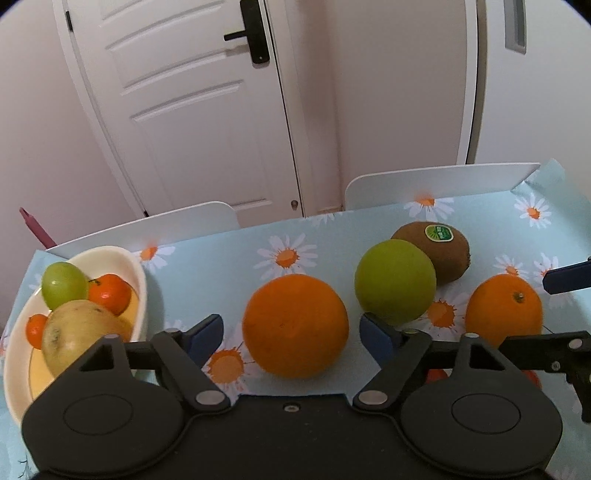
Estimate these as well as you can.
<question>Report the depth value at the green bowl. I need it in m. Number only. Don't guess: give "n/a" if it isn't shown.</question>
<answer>n/a</answer>
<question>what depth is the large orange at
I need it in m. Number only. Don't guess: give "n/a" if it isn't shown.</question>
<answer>0.138</answer>
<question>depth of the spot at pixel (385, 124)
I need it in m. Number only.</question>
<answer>0.543</answer>
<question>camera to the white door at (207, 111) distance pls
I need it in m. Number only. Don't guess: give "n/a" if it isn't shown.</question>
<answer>0.951</answer>
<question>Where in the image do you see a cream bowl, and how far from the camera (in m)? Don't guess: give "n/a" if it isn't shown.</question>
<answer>(110, 255), 0.230 metres</answer>
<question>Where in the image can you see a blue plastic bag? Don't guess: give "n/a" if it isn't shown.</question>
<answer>n/a</answer>
